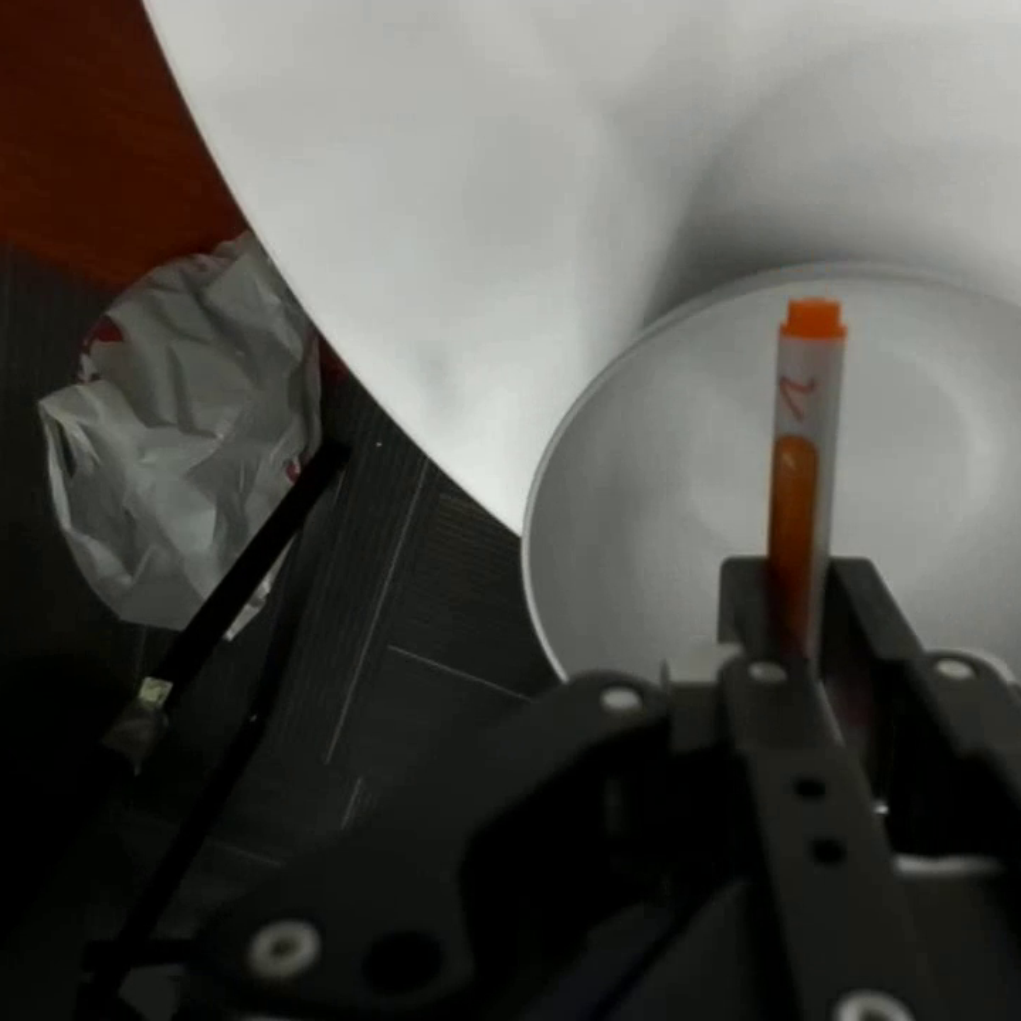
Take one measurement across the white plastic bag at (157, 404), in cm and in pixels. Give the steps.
Real size ~ 24.5 cm
Opposite edges: (82, 348), (280, 497)
Size in pixels = sqrt((280 - 82)**2 + (497 - 348)**2) = 248 px
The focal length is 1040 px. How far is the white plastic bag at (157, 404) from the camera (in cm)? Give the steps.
Depth = focal length * real size / size in pixels = 1040 * 24.5 / 248 = 102.7 cm
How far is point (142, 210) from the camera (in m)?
1.106
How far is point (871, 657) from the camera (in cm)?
13.8
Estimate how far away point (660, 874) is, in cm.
12.6
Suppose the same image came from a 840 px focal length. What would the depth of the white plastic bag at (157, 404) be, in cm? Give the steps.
Depth = focal length * real size / size in pixels = 840 * 24.5 / 248 = 83.0 cm
